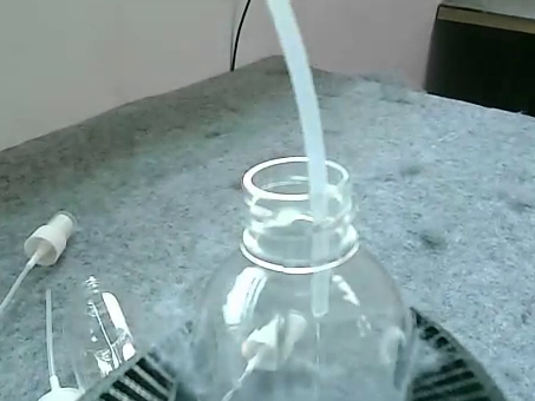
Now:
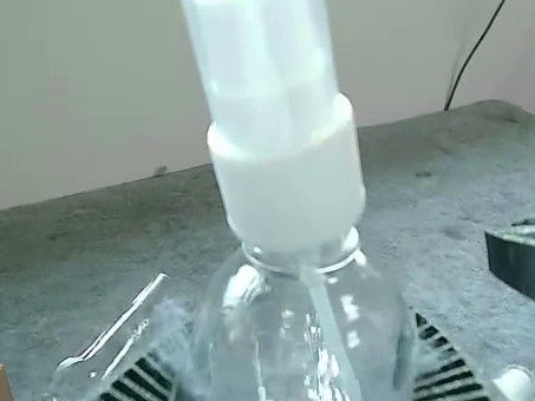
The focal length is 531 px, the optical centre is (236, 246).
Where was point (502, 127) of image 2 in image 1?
[282, 81]
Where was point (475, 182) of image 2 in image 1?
[259, 135]
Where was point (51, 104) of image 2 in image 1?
out of view
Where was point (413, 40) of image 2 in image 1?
[185, 4]
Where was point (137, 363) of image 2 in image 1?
on the gripper
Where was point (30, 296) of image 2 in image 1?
out of view
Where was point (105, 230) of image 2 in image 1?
out of view
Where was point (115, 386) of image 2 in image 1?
on the gripper
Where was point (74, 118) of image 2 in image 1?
out of view
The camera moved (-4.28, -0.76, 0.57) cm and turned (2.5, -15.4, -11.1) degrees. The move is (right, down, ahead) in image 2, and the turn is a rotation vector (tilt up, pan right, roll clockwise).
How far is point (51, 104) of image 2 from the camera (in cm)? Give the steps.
Match in image 1: out of view, so can't triangulate
Depth by eye ≈ 43.5 cm
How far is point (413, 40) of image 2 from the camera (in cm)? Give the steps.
Match in image 1: (185, 4)
Lens distortion: small
Corrected for the turn = (185, 4) rotated by (-2.5, 15.4, 11.1) degrees = (373, 35)
Disparity in x = 373 - 413 = -40 px
Pixels from centre = 373 - 236 = 137 px
Depth = (focal length · move right - pixels from centre · move ahead) / disparity = (531 · (-4.28) - 137 · 0.57) / (-40) = (-2272.68 - 78.09) / (-40) = -2350.77 / (-40) = 58.8 cm
